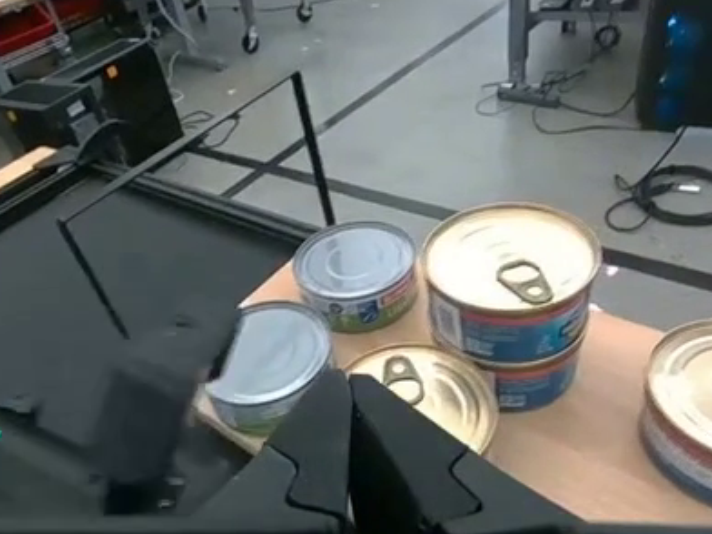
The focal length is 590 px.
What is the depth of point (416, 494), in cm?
6.4
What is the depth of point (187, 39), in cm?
378.0
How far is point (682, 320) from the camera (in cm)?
150.3
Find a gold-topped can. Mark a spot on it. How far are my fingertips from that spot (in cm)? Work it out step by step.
Where the fingertips would meet: at (352, 391), depth ~ 10.9 cm
Gold-topped can: at (435, 380), depth ~ 30.0 cm
Ahead = object depth - fingertip depth = 30.0 - 10.9 = 19.1 cm
Right of the fingertips ~ 6.1 cm
Down from the fingertips ~ 2.7 cm
Straight-line distance = sqrt(ahead**2 + right**2 + down**2) = sqrt(19.1**2 + 6.1**2 + 2.7**2) = 20.2 cm
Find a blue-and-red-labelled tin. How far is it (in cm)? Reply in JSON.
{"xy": [513, 251], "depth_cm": 30.1}
